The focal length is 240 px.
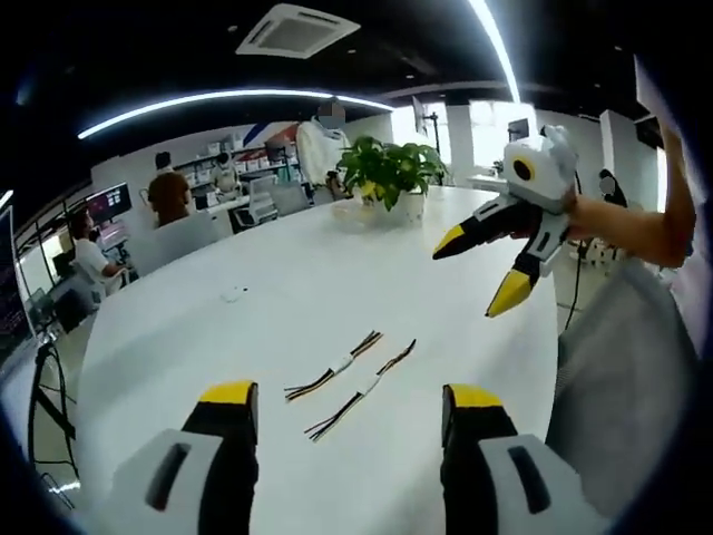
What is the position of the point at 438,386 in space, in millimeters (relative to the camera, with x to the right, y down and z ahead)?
(95, 127, 237)

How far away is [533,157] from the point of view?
14.5 cm

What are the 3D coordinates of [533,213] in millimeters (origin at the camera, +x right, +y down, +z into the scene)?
(194, -69, 196)

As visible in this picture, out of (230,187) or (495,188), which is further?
(230,187)

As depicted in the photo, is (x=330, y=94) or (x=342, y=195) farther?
(x=330, y=94)

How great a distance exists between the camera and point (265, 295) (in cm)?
46.3

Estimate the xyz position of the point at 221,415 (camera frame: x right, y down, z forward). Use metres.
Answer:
(-0.052, 0.053, 0.067)

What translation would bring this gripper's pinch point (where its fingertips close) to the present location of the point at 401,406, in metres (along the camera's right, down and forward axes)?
(0.052, 0.089, 0.097)

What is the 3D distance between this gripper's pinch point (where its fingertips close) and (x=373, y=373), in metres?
0.160

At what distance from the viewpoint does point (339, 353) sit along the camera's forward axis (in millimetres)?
304

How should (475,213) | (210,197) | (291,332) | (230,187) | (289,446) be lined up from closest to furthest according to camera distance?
1. (289,446)
2. (475,213)
3. (291,332)
4. (230,187)
5. (210,197)

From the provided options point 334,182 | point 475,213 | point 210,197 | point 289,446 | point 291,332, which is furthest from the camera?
point 210,197

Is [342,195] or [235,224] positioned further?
[235,224]

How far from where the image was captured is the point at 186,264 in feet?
2.376

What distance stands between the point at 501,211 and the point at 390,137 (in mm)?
5474

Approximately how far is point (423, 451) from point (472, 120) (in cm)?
522.5

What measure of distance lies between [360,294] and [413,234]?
35.6 centimetres

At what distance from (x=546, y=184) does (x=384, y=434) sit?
284mm

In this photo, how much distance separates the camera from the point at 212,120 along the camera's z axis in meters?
3.594

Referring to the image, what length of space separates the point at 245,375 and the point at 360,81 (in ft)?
16.510

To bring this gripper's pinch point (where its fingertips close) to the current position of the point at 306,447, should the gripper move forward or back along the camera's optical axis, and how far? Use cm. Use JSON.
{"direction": "forward", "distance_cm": 5.9}

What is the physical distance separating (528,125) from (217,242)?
2947 mm

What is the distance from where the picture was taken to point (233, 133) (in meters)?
4.271

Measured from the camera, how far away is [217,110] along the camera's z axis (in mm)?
3334

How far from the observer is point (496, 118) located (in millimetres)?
3186

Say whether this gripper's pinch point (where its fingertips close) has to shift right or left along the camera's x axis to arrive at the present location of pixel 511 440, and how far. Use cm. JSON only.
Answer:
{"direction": "right", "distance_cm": 5.8}

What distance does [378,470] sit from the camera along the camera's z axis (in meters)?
0.157
